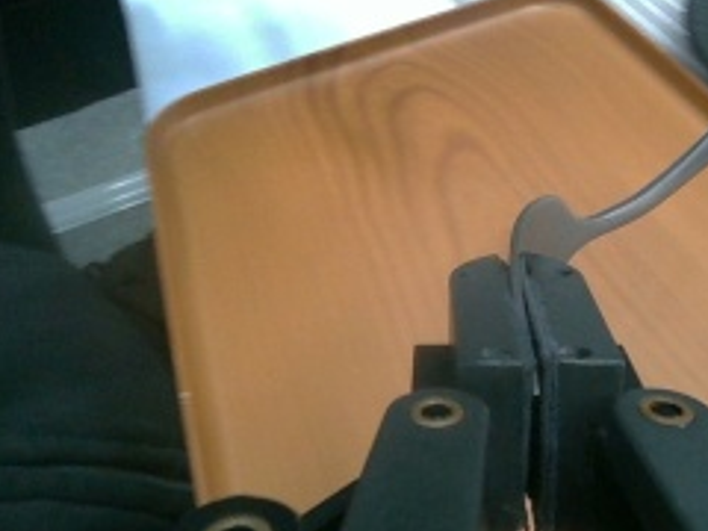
Please determine whether the spot at pixel [190, 60] is closer to the camera than the spot at pixel [39, 384]. (Y/N)
=> N.
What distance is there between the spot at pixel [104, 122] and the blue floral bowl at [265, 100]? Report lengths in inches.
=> Not in this picture.
Where in the image do you see the orange wooden tray, and how far from the camera (in inches)?
=> [317, 187], 12.4 inches
Estimate how far from the lens the spot at pixel [293, 134] is. Report lengths in inches.
=> 13.6 inches.
